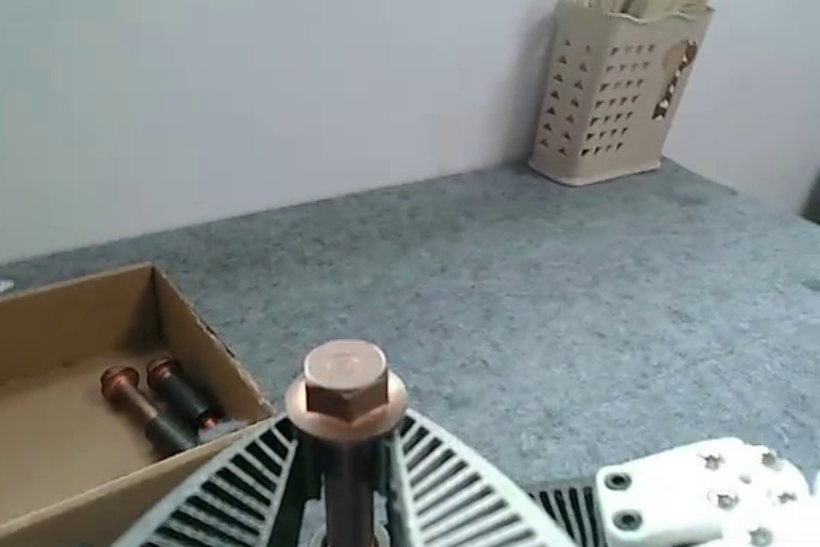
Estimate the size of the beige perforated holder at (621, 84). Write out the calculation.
Physical span ≈ 14.8 cm
Opposite edges: (605, 178), (633, 19)
Apparent span = √((633 − 605)² + (178 − 19)²) = 161 px
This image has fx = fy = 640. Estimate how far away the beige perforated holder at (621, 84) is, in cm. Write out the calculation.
Depth = focal length × physical span / apparent span = 640 × 14.8 / 161 = 58.8 cm
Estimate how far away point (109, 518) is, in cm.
23.9
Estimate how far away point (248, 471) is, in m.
0.107
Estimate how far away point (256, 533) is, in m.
0.094
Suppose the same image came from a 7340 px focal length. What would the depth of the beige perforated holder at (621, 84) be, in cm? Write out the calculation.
Depth = focal length × physical span / apparent span = 7340 × 14.8 / 161 = 674.7 cm
